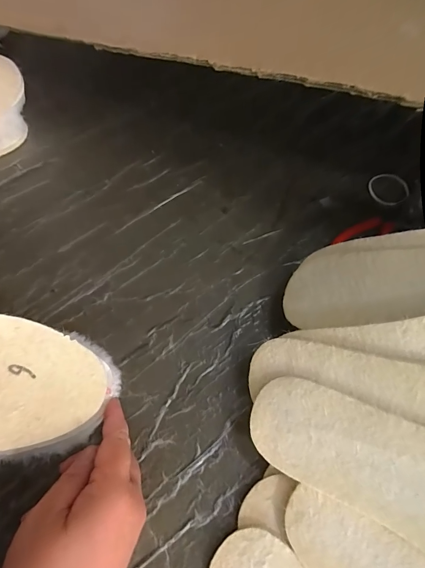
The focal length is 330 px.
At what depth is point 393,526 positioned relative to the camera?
0.204m

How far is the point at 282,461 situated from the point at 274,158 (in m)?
0.310

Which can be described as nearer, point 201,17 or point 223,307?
point 223,307

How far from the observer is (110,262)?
13.26 inches

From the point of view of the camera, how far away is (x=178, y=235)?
0.350 meters

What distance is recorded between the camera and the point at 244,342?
297mm

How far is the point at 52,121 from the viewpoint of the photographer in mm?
424

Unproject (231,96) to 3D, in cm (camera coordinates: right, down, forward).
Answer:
(2.5, -24.7, 44.0)

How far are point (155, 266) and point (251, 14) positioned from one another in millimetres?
439

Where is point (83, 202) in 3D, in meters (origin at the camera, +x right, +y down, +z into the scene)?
(-0.141, -0.089, 0.367)

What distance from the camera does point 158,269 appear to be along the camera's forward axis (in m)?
0.332

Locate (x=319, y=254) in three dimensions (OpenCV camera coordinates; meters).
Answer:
(0.090, -0.025, 0.283)

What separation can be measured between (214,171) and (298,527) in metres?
0.334

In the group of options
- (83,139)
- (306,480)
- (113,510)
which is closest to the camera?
(113,510)

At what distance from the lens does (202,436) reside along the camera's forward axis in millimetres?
267

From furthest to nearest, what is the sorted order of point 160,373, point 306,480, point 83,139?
point 83,139
point 160,373
point 306,480

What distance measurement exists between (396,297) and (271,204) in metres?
0.172

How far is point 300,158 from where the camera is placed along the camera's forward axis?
1.257ft

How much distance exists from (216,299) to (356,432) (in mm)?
157

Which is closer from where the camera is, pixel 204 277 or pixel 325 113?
pixel 204 277

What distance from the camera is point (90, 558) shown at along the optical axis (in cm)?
17.5

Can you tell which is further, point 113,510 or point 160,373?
point 160,373

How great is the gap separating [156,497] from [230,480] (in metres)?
0.056
